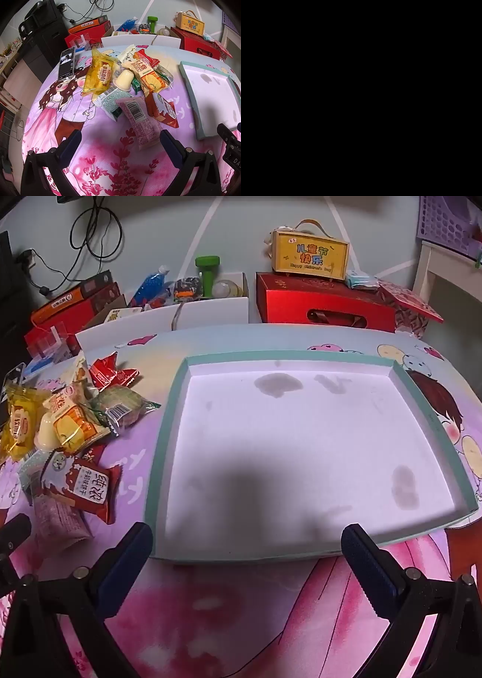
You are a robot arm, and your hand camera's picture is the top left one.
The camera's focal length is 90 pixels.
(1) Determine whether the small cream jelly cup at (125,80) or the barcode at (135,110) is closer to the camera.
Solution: barcode
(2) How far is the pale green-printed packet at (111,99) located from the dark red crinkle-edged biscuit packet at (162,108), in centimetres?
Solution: 10.2
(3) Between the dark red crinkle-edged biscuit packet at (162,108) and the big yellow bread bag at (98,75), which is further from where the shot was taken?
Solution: big yellow bread bag
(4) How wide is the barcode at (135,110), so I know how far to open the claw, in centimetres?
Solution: 1.8
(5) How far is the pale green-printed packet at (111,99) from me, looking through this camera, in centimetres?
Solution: 19.1
